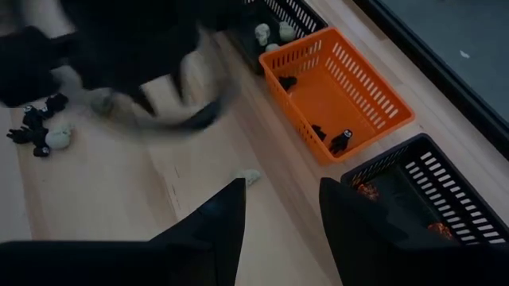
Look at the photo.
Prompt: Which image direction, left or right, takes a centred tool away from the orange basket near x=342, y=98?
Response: left

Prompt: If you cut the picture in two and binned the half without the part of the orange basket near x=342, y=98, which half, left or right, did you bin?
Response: left

